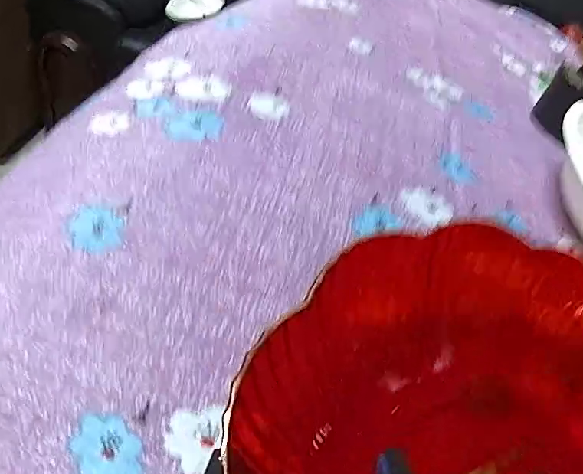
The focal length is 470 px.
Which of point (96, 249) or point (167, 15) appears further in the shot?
point (167, 15)

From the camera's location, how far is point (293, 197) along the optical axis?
0.201 meters

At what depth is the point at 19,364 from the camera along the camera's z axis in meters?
0.126

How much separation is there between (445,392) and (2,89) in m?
1.328

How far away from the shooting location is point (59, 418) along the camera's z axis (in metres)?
0.119

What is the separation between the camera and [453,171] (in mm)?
251

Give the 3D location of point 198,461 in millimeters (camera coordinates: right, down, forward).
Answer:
(-27, 63, 122)

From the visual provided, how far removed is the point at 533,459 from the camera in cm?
14.1

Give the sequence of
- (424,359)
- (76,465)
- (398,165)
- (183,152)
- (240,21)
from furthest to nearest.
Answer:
(240,21)
(398,165)
(183,152)
(424,359)
(76,465)

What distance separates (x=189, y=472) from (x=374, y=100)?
231 millimetres

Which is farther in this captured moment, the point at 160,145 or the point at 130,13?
the point at 130,13

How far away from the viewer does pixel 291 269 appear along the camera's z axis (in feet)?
0.575

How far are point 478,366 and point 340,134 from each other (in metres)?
0.139

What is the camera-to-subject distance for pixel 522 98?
36.1 cm

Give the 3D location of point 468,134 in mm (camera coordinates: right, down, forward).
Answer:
(112, -70, 286)

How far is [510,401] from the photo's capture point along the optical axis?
15.1cm

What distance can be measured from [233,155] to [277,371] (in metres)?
0.122

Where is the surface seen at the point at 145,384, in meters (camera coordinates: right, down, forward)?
(-0.045, 0.043, 0.133)

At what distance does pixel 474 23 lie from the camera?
0.467 meters

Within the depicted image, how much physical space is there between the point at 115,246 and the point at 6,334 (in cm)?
5.1

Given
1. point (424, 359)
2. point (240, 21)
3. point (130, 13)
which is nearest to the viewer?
point (424, 359)

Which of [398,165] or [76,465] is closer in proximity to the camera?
[76,465]

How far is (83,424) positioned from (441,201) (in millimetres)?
189
